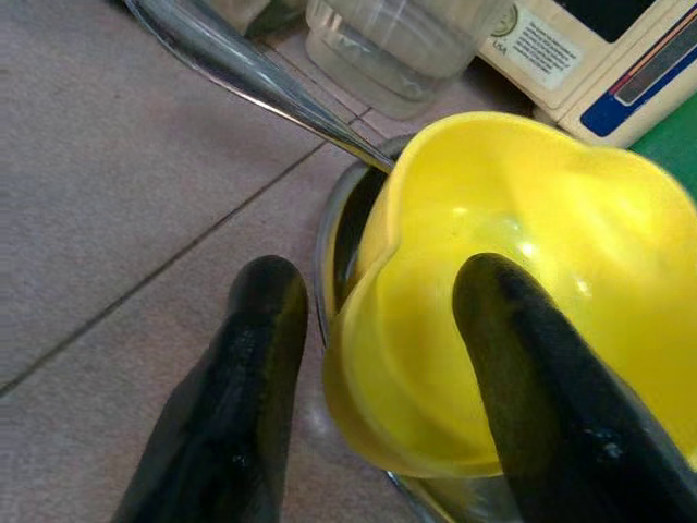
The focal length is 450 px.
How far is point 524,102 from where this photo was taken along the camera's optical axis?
0.883ft

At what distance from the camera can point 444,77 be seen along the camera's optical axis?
0.228 m

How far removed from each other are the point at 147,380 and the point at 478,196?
123 mm

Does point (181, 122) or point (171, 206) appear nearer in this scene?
point (171, 206)

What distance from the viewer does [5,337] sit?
0.369 feet

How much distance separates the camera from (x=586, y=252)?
16.0 centimetres

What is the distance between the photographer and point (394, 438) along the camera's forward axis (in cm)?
9.7

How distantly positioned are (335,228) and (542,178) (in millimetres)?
81

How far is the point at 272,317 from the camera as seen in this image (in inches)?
3.01

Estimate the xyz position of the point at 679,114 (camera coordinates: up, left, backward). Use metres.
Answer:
(0.074, -0.166, -0.220)

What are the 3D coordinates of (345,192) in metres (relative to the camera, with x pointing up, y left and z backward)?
(0.022, 0.002, -0.142)

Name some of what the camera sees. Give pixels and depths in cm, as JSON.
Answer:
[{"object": "bowl", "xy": [522, 206], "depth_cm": 16.2}]

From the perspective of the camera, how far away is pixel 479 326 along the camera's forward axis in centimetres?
9.2

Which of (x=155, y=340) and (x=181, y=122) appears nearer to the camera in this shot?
(x=155, y=340)

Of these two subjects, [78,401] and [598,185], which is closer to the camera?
[78,401]

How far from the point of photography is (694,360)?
0.426ft

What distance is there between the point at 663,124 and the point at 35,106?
284mm

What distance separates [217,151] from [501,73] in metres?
0.195
